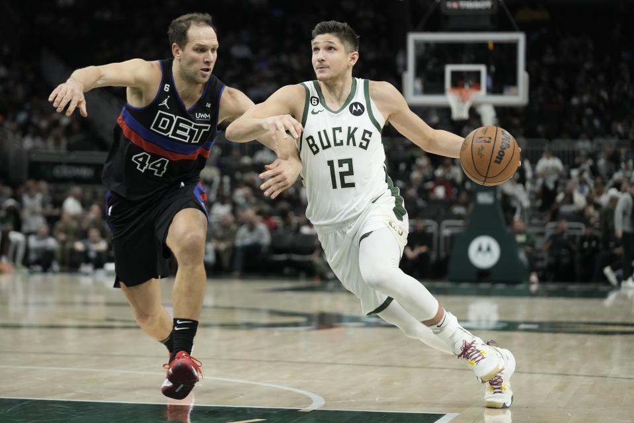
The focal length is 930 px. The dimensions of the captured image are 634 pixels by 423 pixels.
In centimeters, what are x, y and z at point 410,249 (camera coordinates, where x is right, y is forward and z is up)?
(181, 1784, -73)

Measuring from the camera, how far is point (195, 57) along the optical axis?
572cm

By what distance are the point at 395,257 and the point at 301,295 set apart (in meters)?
9.27

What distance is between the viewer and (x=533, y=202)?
63.1 feet

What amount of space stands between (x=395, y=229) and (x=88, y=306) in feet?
24.7

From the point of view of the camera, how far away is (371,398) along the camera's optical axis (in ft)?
18.4

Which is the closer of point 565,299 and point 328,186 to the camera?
point 328,186

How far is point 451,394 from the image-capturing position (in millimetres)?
5750

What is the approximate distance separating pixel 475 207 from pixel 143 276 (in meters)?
11.0

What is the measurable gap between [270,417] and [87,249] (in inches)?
618

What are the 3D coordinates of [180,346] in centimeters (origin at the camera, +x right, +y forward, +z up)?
(-79, 536, -78)

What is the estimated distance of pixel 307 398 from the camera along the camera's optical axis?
5.58 meters

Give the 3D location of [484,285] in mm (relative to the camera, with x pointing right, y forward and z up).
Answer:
(2981, 16500, -1326)

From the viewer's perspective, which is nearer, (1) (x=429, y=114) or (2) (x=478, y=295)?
(2) (x=478, y=295)

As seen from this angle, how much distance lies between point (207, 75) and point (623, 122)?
17.8 metres

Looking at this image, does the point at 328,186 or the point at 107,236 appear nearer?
the point at 328,186

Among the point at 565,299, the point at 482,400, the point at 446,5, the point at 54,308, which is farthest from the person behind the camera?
the point at 446,5

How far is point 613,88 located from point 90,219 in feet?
42.7

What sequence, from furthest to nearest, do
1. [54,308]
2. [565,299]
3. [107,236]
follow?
[107,236]
[565,299]
[54,308]

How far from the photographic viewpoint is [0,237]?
773 inches

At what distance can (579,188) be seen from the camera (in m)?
18.4

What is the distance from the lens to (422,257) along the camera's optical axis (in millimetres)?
17812

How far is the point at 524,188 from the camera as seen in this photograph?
741 inches
